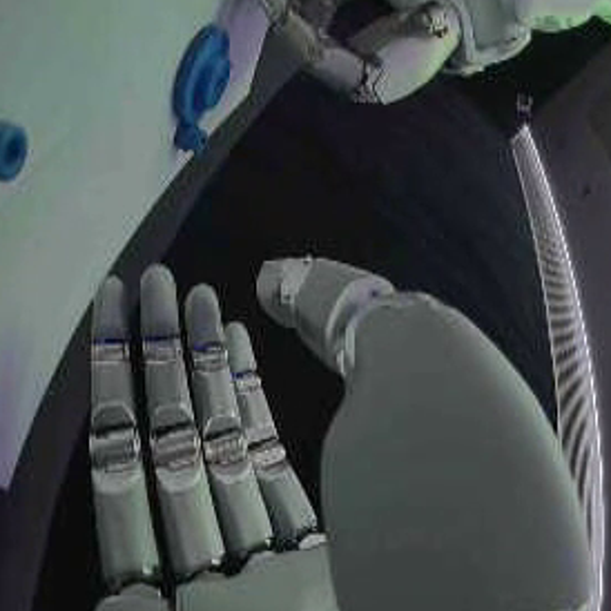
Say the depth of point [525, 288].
159.9 centimeters
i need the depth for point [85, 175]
13.1 centimeters
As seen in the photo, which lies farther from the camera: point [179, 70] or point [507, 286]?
point [507, 286]
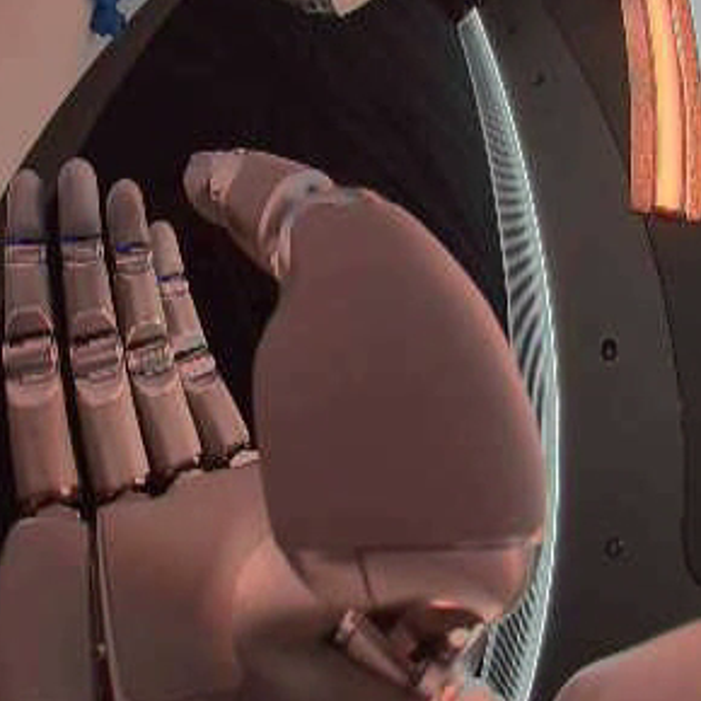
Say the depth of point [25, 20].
6.2 centimeters
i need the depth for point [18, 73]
7.5 centimeters
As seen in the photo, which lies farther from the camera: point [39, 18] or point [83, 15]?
point [83, 15]
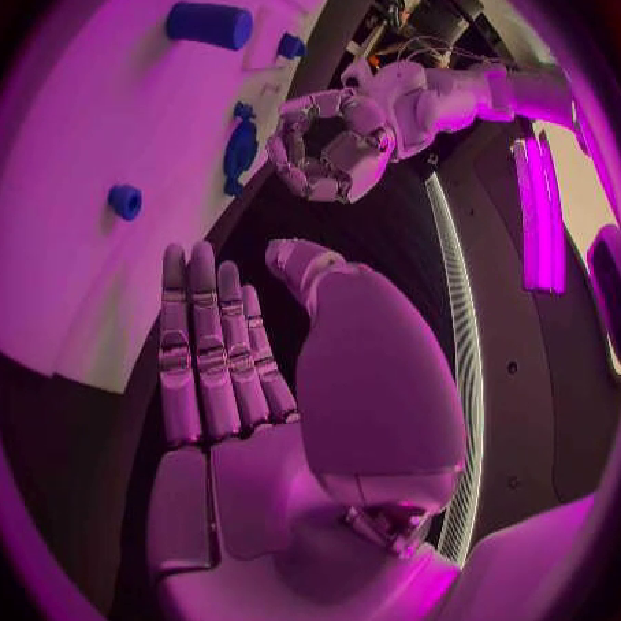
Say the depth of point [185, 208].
14.0 centimeters
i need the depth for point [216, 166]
15.9 centimeters
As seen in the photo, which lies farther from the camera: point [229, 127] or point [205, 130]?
point [229, 127]
